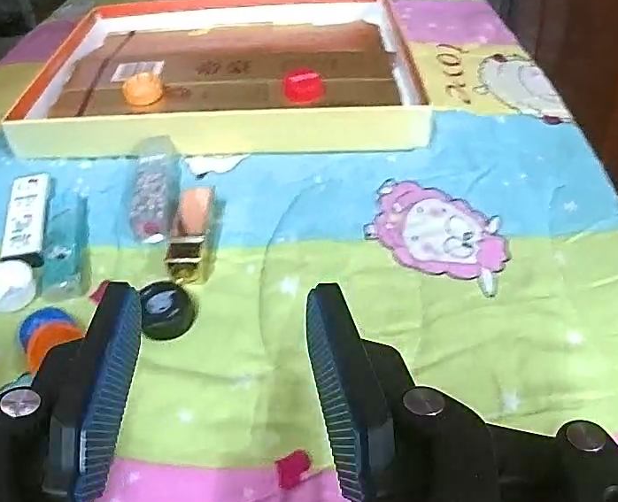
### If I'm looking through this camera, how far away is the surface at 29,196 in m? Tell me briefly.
The depth is 0.316 metres.

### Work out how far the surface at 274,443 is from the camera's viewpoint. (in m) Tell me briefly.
It's 0.218 metres away.

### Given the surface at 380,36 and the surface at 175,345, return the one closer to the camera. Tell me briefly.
The surface at 175,345 is in front.

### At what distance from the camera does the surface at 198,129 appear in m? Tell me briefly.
About 0.343 metres from the camera.

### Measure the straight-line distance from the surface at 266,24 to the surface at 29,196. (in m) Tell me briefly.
Best guess: 0.306 metres.

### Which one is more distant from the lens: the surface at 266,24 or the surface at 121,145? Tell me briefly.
The surface at 266,24.

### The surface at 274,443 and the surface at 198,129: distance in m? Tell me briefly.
Around 0.210 metres.

